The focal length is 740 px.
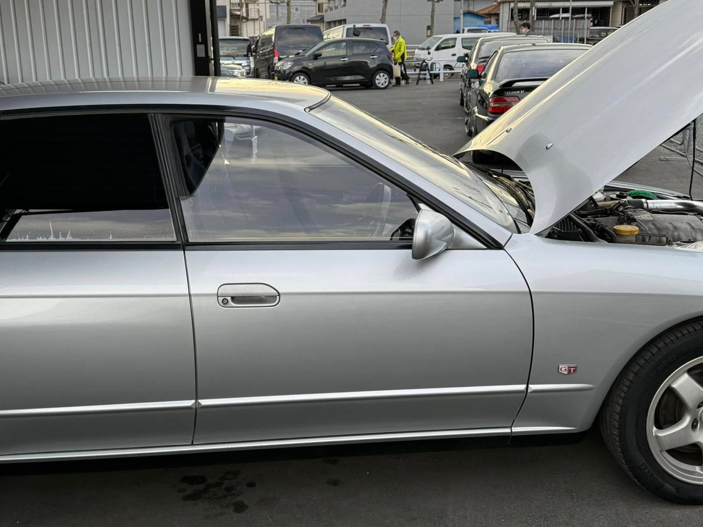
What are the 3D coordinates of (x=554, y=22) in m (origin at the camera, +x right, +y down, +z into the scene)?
(11.67, -13.90, 42.46)

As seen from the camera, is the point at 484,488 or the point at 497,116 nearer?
the point at 484,488

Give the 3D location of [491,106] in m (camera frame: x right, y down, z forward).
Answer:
(1.78, -2.00, 9.39)

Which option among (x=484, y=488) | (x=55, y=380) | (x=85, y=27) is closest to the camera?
(x=55, y=380)

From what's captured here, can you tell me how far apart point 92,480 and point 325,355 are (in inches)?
50.1

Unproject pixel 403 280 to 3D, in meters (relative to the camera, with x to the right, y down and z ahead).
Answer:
(0.18, 0.06, 2.57)

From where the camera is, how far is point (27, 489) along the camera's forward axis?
10.0ft

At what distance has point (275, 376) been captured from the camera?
8.46ft

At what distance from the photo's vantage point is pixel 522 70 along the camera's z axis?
10.4m

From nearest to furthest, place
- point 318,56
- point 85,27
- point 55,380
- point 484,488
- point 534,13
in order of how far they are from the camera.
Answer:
point 55,380 < point 484,488 < point 85,27 < point 318,56 < point 534,13

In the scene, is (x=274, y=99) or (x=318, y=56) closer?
(x=274, y=99)

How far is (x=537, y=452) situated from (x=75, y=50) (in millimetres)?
8070

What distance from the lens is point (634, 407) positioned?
2.72 metres

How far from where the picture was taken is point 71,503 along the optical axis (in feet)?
9.69

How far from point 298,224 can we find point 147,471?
4.36ft

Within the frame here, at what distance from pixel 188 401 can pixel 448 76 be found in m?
29.4

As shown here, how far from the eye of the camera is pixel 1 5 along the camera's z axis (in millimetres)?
8975

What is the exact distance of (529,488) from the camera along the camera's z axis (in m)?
3.01

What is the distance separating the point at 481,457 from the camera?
3240 mm

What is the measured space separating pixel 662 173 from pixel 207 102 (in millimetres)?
8275

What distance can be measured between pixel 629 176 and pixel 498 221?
7.20 meters

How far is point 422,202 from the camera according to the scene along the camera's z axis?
2.68m
